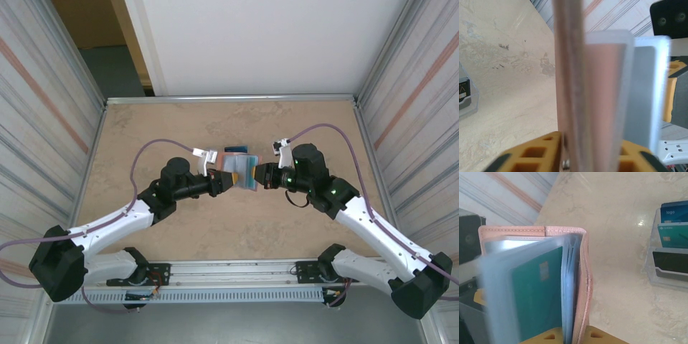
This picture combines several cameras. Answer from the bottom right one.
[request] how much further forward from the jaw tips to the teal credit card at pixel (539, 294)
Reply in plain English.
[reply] Looking down the gripper's axis, the fingertips are behind the teal credit card at pixel (539, 294) by 1.6 cm.
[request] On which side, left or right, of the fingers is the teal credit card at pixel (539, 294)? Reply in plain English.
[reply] The side of the gripper that the teal credit card at pixel (539, 294) is on is the left.
